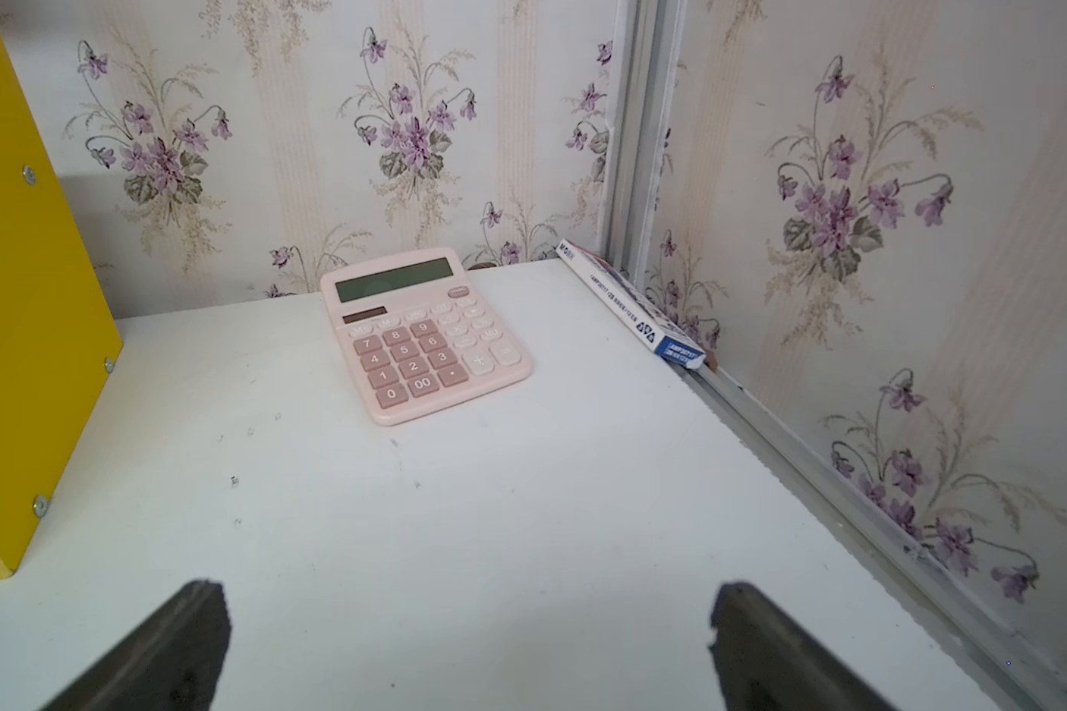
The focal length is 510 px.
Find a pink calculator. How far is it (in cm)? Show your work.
Pixel: (430, 350)
Edges: (344, 356), (486, 303)
Size in pixels = sqrt((486 - 344)^2 + (356 - 303)^2) = 152 px
Physical size: about 11.7 cm
Distance = focal length * physical size / size in pixels = 510 * 11.7 / 152 = 39.3 cm
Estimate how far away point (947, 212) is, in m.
0.279
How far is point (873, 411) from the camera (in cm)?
32.7
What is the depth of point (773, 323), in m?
0.397
